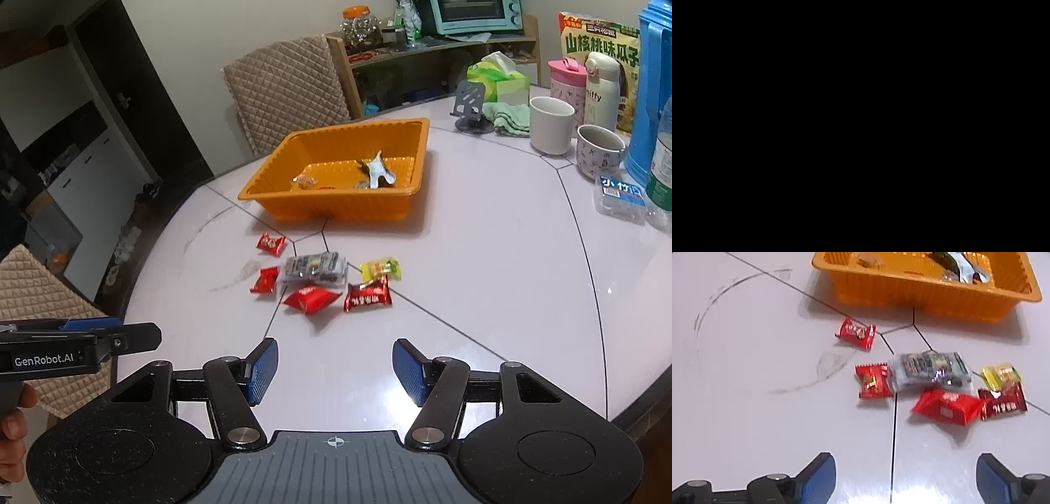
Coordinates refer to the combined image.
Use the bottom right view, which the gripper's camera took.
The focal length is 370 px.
From the viewpoint of this photo, the silver foil wrapper near x=962, y=263 is 51 centimetres away.
The camera's distance to the red pillow pack near x=946, y=406 comes out to 35 centimetres.
The lone red candy near x=858, y=332 sits 41 centimetres from the camera.
